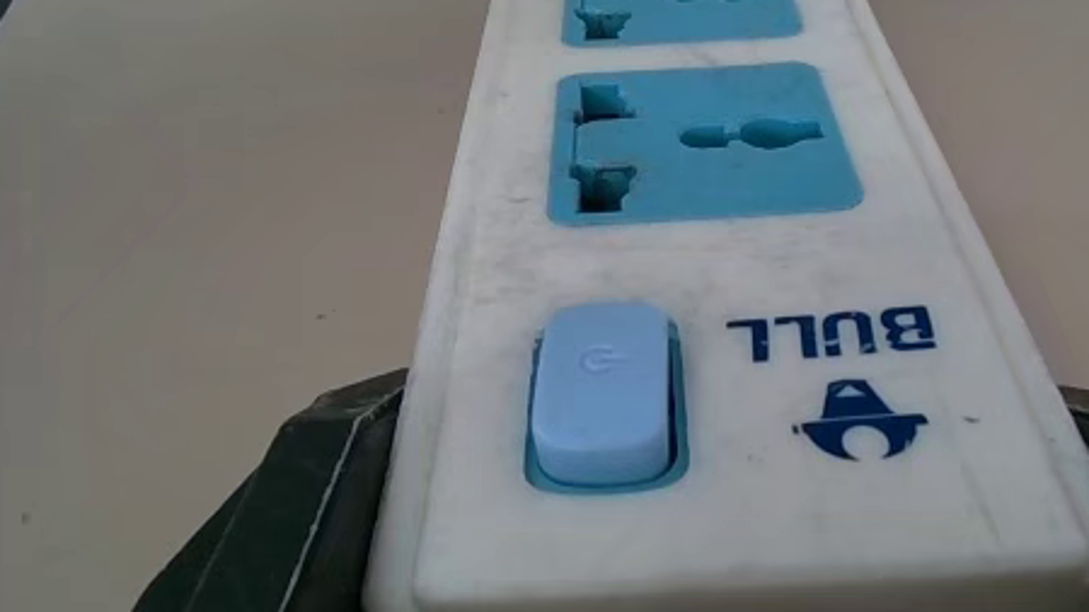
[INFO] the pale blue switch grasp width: 0.01 metres
